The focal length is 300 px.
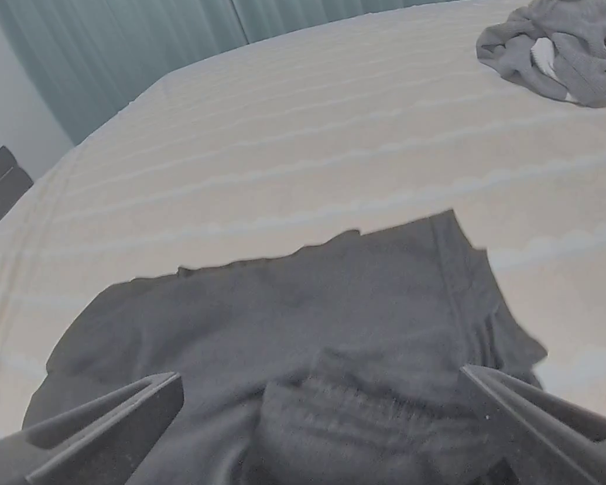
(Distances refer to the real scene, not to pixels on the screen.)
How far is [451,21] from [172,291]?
843mm

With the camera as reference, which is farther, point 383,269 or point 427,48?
point 427,48

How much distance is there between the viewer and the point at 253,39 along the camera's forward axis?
1.33 metres

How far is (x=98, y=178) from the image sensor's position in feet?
1.59

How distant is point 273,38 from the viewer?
1.01m

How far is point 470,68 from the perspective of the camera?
0.36 meters

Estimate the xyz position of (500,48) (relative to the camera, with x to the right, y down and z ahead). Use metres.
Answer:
(0.289, -0.281, 0.342)

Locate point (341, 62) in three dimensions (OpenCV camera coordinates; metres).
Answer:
(0.073, -0.347, 0.527)

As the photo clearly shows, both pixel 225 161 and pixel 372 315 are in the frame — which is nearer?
pixel 372 315

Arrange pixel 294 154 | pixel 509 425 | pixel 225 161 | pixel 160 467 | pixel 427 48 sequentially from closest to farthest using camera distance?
pixel 509 425, pixel 160 467, pixel 294 154, pixel 225 161, pixel 427 48

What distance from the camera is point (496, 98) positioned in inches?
11.54

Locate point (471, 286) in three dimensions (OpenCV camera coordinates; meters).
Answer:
(0.090, 0.025, 0.149)

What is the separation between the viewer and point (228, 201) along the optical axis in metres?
0.30

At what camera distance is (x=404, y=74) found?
1.332 ft

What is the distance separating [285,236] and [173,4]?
1672 mm

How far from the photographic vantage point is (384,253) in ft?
0.59

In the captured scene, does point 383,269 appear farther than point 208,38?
No

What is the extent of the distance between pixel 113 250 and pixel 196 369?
224 millimetres

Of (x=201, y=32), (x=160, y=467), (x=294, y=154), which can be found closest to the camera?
(x=160, y=467)

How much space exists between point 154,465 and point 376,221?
0.21 metres

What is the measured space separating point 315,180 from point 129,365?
0.695ft

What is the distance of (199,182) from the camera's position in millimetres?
347

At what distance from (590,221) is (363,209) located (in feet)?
0.56
